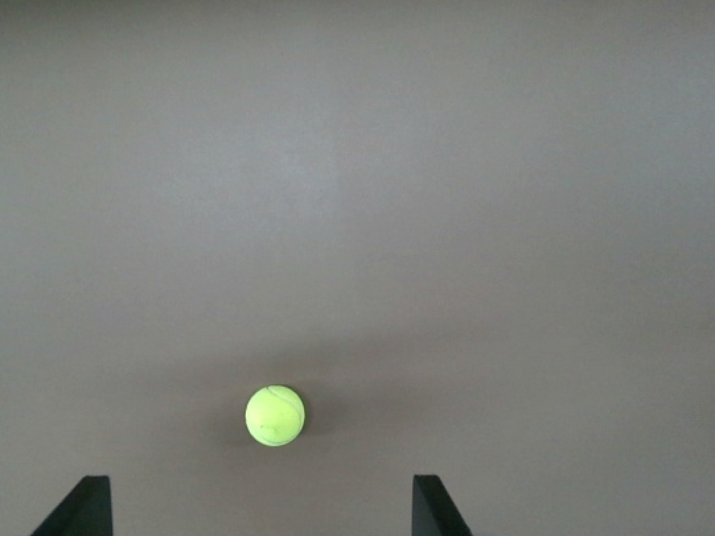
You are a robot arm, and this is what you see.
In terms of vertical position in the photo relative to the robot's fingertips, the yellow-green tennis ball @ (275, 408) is further up.
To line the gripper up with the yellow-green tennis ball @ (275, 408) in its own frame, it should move 0.013 metres left and 0.098 metres down.
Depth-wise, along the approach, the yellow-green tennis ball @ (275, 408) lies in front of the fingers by 0.383 metres.
